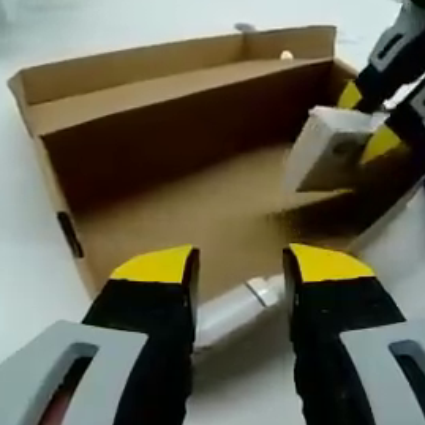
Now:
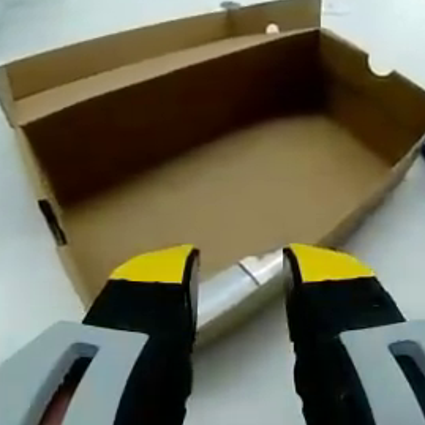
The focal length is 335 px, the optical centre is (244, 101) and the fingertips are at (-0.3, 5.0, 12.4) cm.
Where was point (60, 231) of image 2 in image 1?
[77, 244]
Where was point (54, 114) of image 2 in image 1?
[73, 127]
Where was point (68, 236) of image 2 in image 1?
[85, 249]
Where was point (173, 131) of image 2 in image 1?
[187, 150]
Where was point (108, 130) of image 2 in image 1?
[125, 145]
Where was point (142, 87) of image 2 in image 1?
[161, 107]
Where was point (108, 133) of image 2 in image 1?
[124, 148]
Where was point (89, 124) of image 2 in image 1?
[106, 136]
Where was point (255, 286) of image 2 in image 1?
[262, 307]
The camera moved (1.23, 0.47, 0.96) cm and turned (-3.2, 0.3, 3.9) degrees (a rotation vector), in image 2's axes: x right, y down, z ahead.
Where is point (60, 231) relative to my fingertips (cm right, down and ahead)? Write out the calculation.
Same point in image 1: (77, 244)
Lens distortion: too large to triangulate
Estimated depth ≈ 13.8 cm
Right of the camera ≈ -9.1 cm
Down from the camera ≈ 6.4 cm
From the fingertips = (right, down, depth) - fingertips = (-9.1, 6.4, 13.8) - (-0.3, 5.0, 12.4) = (-8.8, 1.4, 1.4) cm
Between the fingers? no
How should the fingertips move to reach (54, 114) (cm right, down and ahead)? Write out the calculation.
Same point in image 1: (73, 127)
Lens distortion: too large to triangulate
Estimated depth ≈ 18.7 cm
Right of the camera ≈ -12.0 cm
Down from the camera ≈ 0.8 cm
From the fingertips = (right, down, depth) - fingertips = (-12.0, 0.8, 18.7) - (-0.3, 5.0, 12.4) = (-11.7, -4.2, 6.3) cm
Between the fingers? no
